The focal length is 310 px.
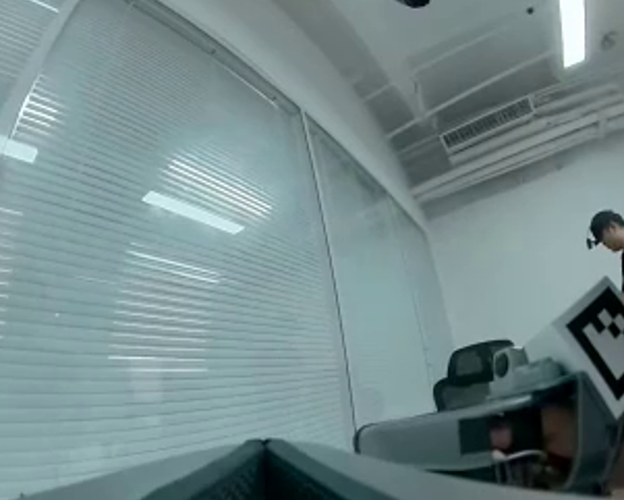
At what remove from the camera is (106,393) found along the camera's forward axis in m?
0.421

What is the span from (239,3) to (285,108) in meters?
0.703

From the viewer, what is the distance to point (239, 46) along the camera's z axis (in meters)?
1.200

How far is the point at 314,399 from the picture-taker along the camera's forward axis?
863 mm

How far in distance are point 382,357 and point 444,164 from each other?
245.3cm

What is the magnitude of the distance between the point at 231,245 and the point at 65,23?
0.747m

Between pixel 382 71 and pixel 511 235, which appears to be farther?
pixel 511 235

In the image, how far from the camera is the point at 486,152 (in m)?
2.643

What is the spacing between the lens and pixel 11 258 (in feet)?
1.188

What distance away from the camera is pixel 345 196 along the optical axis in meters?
1.586

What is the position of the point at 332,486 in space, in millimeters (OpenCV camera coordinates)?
(7, 57, 64)

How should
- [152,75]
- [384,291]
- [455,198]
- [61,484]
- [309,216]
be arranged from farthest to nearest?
[455,198]
[384,291]
[309,216]
[152,75]
[61,484]

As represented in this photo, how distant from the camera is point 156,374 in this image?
51.1 cm

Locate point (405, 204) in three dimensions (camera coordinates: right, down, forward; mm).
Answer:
(775, -382, 2609)

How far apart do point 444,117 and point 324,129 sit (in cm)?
191.6

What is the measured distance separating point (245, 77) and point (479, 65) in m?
2.304

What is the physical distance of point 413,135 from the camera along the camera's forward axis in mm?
3102

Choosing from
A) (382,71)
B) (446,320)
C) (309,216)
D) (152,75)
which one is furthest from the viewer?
(446,320)

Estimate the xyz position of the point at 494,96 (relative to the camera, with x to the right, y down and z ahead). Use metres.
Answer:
(1.772, -1.480, 2.764)

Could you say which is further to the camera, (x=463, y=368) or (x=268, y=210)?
(x=463, y=368)

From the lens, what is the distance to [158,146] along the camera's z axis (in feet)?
2.326

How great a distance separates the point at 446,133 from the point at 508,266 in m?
1.293

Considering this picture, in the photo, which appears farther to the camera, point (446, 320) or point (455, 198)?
point (455, 198)
